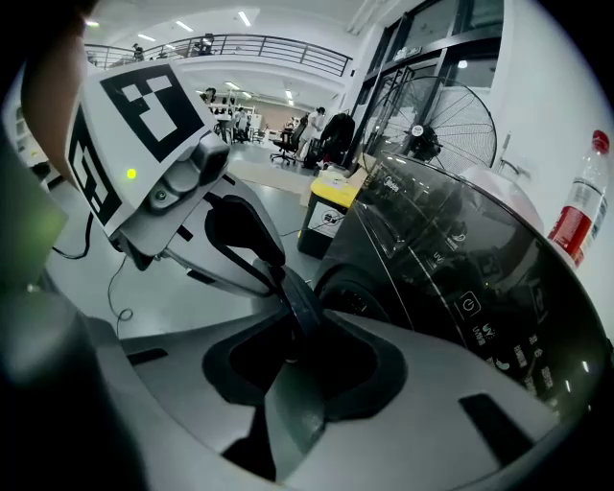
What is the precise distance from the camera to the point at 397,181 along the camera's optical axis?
0.607ft

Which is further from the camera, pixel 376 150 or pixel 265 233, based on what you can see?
pixel 376 150

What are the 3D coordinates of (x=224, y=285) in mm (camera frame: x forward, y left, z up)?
(95, 61, -32)

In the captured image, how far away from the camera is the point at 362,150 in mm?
2152

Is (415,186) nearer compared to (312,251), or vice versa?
(415,186)

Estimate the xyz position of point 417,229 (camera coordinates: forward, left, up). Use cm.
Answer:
(14.0, -12.2, 1.4)

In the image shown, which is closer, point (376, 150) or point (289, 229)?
point (289, 229)

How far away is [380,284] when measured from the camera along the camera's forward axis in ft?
0.602

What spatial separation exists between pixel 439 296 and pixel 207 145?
0.703 ft

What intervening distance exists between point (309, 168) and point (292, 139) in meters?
0.777

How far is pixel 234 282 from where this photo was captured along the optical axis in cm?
9.6

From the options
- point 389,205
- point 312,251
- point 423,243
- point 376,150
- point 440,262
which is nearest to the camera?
point 440,262

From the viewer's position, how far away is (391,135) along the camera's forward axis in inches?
59.62

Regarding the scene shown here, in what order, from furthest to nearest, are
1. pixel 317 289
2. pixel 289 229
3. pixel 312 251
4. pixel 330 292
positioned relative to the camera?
pixel 289 229 > pixel 312 251 > pixel 317 289 > pixel 330 292

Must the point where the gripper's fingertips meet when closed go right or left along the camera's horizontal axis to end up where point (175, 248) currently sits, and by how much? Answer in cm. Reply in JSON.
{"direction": "left", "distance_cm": 7.2}

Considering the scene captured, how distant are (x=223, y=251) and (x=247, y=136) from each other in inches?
209.56

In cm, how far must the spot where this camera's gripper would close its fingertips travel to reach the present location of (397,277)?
12.5

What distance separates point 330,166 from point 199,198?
63.25 inches

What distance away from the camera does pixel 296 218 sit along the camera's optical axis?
153.4 cm

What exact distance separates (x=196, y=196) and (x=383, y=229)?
224 millimetres

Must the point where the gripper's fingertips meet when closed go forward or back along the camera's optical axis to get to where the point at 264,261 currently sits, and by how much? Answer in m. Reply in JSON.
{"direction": "forward", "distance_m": 0.052}

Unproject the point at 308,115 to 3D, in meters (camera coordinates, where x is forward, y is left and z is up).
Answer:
(2.716, -0.002, 2.887)

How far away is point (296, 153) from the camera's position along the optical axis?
11.063 feet

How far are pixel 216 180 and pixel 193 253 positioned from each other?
0.215ft

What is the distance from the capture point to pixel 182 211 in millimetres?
76

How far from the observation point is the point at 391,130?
4.952ft

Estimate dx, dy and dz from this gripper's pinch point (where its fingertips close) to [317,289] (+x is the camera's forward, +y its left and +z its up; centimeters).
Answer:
(34.1, -3.5, -9.7)
